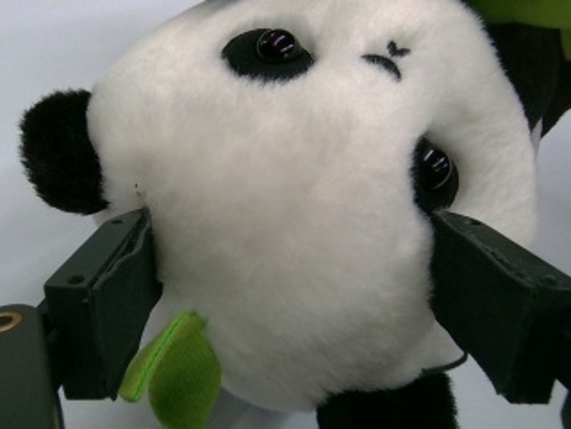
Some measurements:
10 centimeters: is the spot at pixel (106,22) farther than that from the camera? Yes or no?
yes
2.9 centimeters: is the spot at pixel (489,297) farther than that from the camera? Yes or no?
yes
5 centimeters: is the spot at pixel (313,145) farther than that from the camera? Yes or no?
yes
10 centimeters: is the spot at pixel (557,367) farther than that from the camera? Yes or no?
no
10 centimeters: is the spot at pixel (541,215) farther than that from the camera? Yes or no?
yes
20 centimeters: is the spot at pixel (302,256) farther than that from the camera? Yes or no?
no
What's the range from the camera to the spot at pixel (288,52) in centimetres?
9.9 centimeters
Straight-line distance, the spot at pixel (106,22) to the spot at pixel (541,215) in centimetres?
31.8 centimeters
